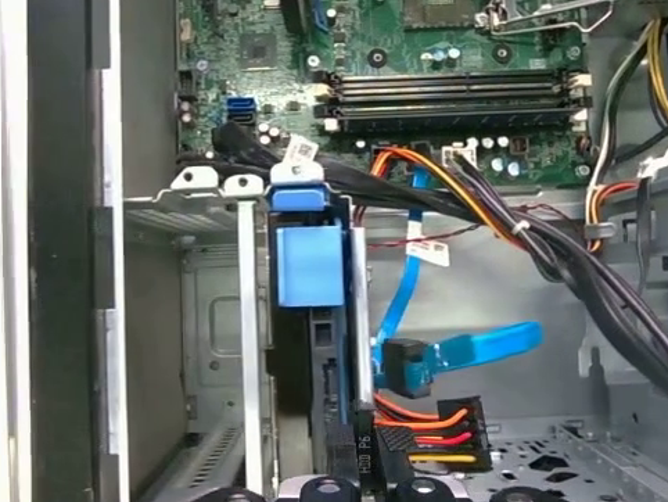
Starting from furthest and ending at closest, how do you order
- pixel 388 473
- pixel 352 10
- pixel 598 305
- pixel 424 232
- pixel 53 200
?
pixel 352 10
pixel 424 232
pixel 598 305
pixel 53 200
pixel 388 473

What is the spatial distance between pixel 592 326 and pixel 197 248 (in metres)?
0.225

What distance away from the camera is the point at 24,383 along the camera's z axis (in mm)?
339

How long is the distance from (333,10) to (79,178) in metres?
0.206

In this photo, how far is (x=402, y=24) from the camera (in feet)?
1.076

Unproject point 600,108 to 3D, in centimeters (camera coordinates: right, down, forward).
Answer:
(16.3, -8.7, 33.3)

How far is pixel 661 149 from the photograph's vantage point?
33.4 cm

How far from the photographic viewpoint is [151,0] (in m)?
0.268

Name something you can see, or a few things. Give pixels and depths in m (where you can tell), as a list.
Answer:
- drive cage (250, 344): 0.183 m
- motherboard (445, 25): 0.327 m
- disk (323, 373): 0.185 m
- blue data cable (473, 347)

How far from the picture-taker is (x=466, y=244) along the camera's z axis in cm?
34.1

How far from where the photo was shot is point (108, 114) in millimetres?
173

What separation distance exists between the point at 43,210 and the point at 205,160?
12.9 cm

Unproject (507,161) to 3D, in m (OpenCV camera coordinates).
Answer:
(0.103, -0.053, 0.324)

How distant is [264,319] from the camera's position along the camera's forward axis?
18.9cm

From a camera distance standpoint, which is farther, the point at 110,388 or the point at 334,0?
the point at 334,0

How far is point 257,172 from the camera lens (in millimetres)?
261

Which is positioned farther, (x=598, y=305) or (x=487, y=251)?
(x=487, y=251)
